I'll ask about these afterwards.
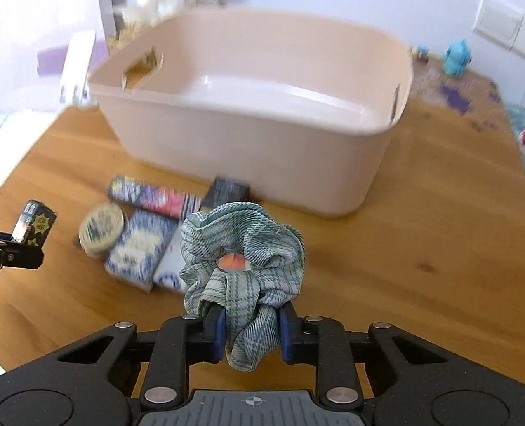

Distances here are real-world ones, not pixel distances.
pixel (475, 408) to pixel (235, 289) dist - 8.9cm
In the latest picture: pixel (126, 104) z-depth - 26.2cm
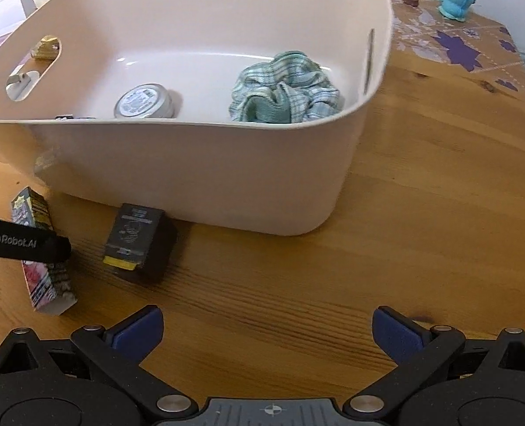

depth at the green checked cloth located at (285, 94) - 22.8cm
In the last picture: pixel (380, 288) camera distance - 19.2cm
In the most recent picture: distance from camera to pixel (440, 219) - 21.2cm
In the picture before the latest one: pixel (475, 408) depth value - 4.4cm
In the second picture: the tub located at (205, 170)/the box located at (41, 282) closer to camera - The tub
